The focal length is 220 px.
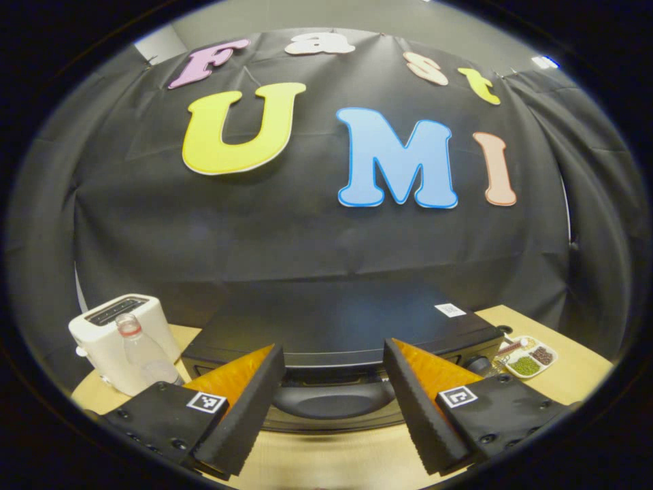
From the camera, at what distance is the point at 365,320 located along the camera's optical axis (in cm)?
24.5

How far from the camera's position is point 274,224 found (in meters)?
0.504

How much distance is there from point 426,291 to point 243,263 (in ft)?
1.357

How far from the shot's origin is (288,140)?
48.3 centimetres

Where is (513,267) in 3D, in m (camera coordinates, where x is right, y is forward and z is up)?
(0.720, 0.603, -0.095)

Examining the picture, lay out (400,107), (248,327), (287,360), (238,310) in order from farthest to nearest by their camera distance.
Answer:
(400,107), (238,310), (248,327), (287,360)

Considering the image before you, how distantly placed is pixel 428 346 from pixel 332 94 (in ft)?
2.262

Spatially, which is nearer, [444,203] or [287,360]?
[287,360]

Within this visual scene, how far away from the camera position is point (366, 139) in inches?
19.93

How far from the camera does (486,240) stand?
0.571 m

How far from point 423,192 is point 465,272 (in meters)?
0.312

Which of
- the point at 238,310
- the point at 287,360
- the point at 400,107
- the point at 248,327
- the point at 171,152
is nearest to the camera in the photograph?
the point at 287,360

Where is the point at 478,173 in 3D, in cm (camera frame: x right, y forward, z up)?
(50.0, 55.2, 26.9)

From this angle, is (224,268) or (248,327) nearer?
(248,327)

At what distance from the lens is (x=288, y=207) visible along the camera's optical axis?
1.652ft

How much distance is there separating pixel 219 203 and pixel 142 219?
0.263 metres

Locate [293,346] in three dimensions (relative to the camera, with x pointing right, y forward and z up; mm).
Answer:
(-32, 190, -113)

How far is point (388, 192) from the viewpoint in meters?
0.526

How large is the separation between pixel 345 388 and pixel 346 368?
0.074 ft

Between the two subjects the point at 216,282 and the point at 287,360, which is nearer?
the point at 287,360

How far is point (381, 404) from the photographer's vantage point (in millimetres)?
123

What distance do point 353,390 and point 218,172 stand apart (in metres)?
0.550

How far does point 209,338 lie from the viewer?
0.626 ft
